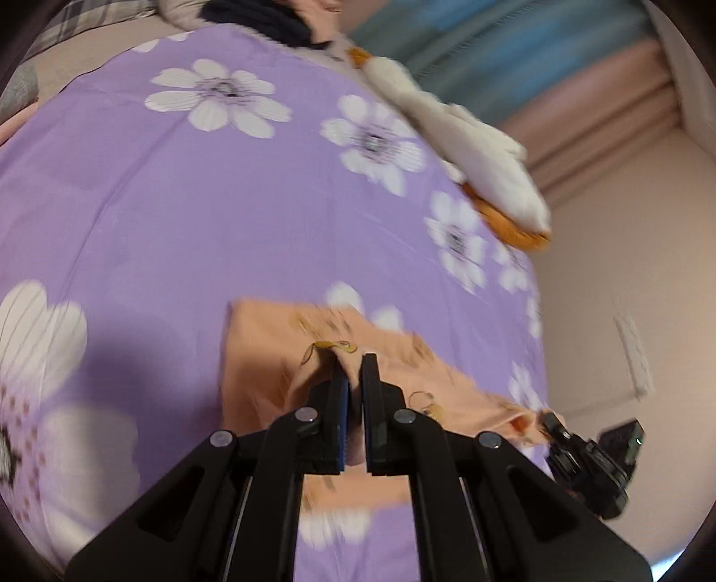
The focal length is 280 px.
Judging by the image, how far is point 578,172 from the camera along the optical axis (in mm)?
1169

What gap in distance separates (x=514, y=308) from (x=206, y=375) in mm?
850

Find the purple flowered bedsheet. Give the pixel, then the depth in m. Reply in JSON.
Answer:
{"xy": [179, 202], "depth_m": 0.203}

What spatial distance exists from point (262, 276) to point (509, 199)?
2.308 feet

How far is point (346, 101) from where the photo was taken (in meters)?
0.47

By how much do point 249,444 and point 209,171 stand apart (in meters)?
0.28

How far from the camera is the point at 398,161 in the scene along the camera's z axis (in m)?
0.54

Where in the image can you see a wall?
(627, 291)

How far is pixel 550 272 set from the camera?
1317 millimetres

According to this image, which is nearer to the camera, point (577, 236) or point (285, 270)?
point (285, 270)

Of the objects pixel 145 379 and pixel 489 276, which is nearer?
pixel 145 379

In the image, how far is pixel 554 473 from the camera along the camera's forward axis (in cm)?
22.8

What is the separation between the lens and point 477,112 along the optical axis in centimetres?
105.9

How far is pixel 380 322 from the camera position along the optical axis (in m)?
0.32

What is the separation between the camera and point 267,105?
364 millimetres

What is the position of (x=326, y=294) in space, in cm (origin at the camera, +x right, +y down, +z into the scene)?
(-3.3, 0.1, 28.4)

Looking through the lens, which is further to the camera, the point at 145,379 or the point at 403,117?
the point at 403,117

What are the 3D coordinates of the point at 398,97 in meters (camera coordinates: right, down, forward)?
(0.118, -0.583, 0.660)

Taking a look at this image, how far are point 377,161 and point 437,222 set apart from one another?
20.0 cm

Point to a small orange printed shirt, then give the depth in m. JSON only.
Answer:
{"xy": [269, 354], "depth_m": 0.196}
